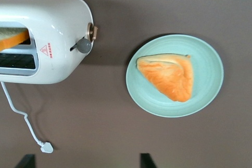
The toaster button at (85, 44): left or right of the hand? Left.
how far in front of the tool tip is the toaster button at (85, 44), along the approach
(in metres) 0.176 m.
